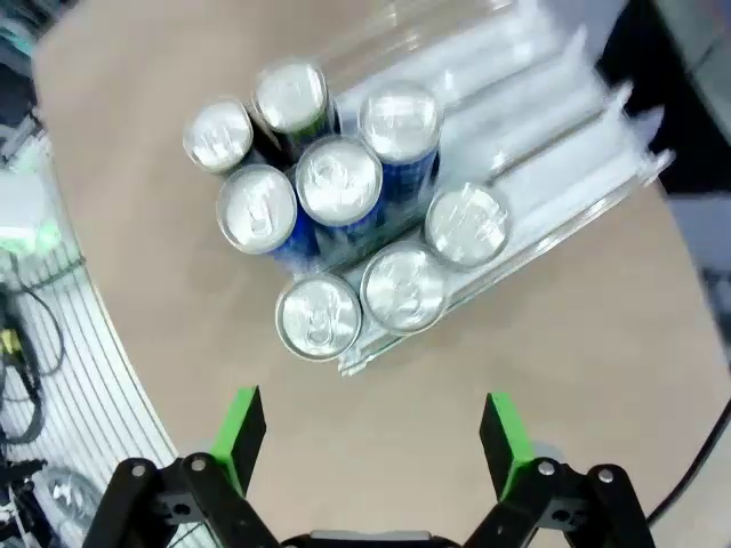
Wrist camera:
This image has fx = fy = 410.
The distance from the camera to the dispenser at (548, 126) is 35.8 cm.
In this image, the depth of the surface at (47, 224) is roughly 56.0 cm.
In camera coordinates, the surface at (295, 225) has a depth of 24.4 cm.
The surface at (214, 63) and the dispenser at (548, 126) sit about 36.8 cm from each other.
